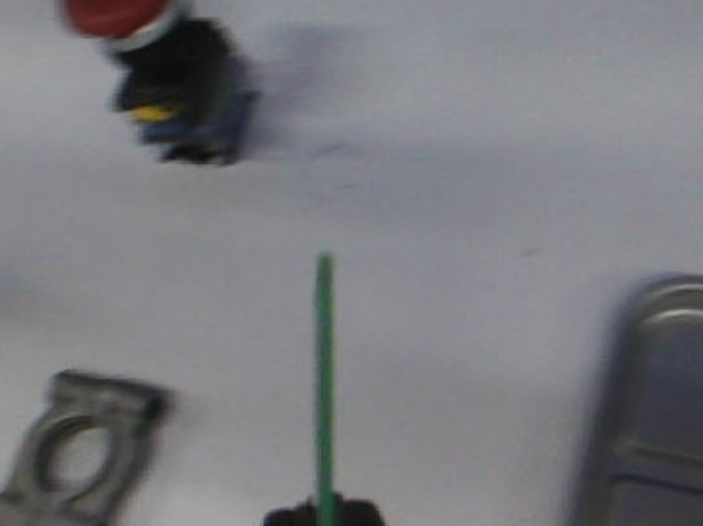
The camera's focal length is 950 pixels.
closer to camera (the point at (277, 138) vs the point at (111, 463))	point at (111, 463)
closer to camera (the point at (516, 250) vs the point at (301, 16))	point at (516, 250)
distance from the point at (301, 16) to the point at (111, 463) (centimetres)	18.2
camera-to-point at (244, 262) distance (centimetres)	32.0
